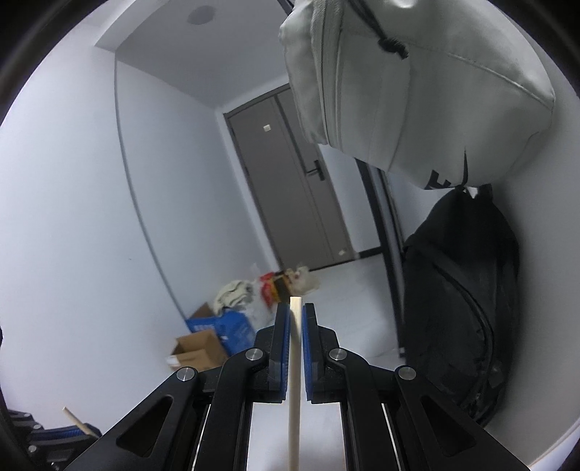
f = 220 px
* **point 195,345 farther than point 451,298 by:** 32 in.
* **point 241,223 camera depth:** 84 in.
* **distance from point 241,223 to point 451,298:** 82 in.
* **point 195,345 → point 267,78 length:** 92 in.
* **point 169,364 camera range:** 37 in.
* **point 267,78 z-depth:** 68 in.
